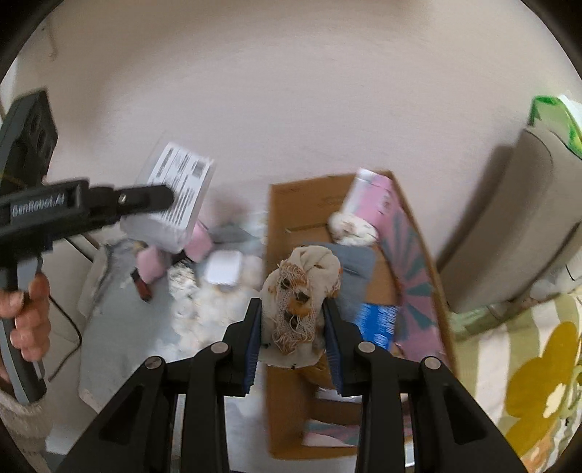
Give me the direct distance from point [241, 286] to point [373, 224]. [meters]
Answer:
approx 0.209 m
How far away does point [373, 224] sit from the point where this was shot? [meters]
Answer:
Somewhere near 0.308 m.
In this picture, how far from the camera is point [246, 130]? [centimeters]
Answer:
Roughly 27.5 cm from the viewpoint.
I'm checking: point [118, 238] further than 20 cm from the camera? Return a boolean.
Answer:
true
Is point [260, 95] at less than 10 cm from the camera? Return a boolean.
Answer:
false
